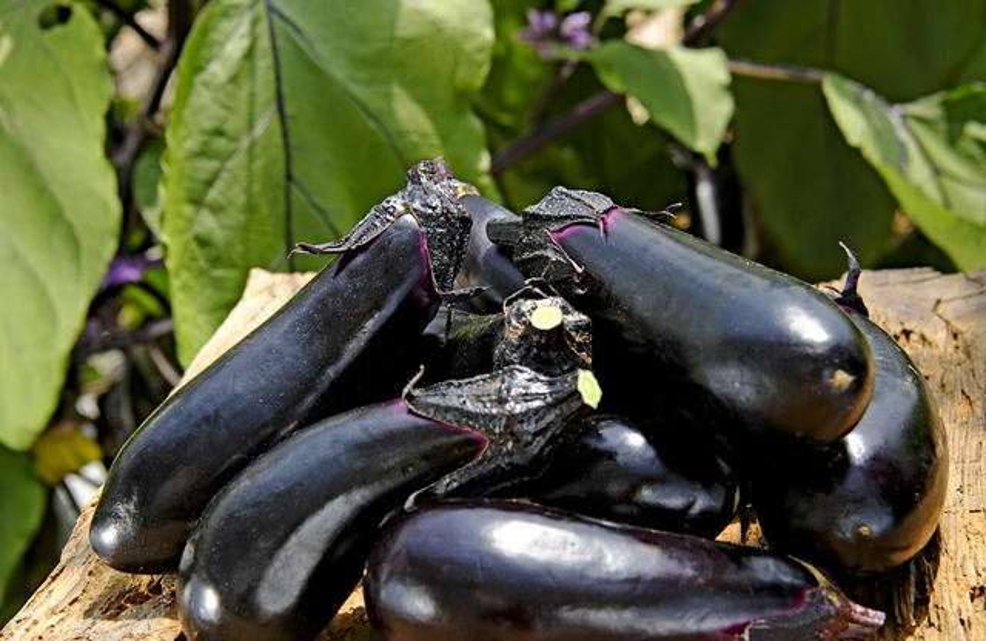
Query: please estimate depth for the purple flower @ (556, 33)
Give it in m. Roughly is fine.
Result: About 0.65 m from the camera.
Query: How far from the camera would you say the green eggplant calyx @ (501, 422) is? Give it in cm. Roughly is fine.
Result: The camera is 38 cm from the green eggplant calyx @ (501, 422).
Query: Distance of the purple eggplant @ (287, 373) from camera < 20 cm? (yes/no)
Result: no
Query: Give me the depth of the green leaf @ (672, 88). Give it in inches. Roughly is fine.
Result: It's 23 in away.
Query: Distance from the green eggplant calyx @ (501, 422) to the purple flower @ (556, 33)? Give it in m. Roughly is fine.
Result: It's about 0.33 m.
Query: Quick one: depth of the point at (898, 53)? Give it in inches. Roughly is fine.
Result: About 28 in from the camera.
